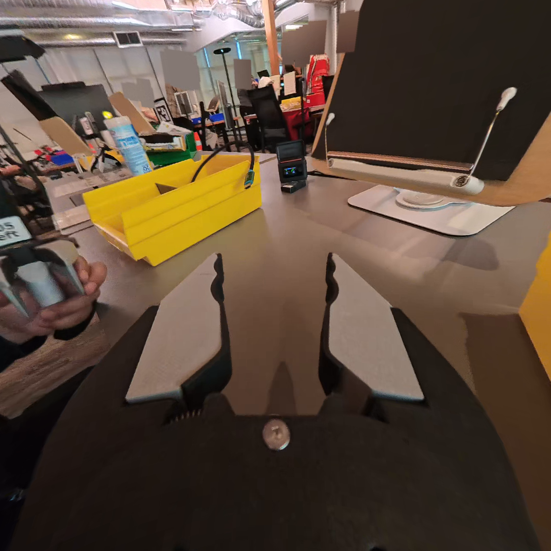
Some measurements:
Q: The yellow bin @ (178, 214) and the lit screen @ (292, 170): which of them is farther from the lens?
A: The lit screen is farther.
Q: The table @ (283, 238) and pixel (42, 217): which of them is farther from the lens?
A: Pixel (42, 217) is farther.
Q: The blue-green plug @ (249, 177) and pixel (264, 128): which of them is farther from the lens?
A: Pixel (264, 128) is farther.
